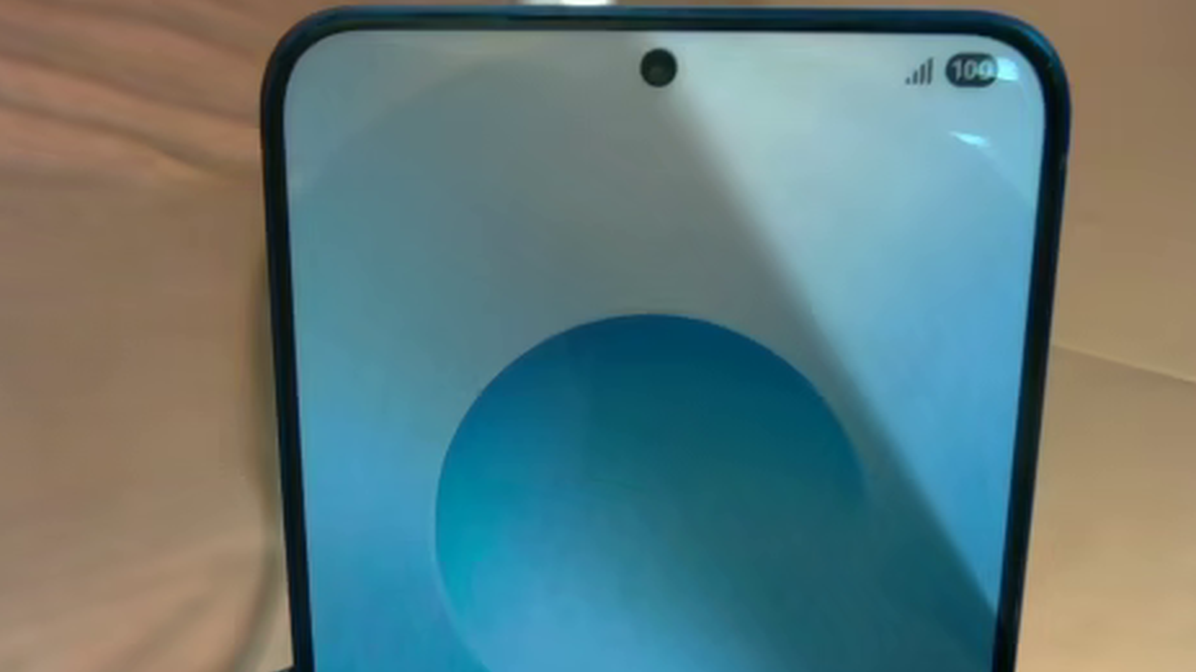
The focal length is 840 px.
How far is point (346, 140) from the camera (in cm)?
7.6
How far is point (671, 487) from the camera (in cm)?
8.2
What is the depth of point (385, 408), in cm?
8.1
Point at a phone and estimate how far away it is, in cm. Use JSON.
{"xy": [666, 230], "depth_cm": 7.7}
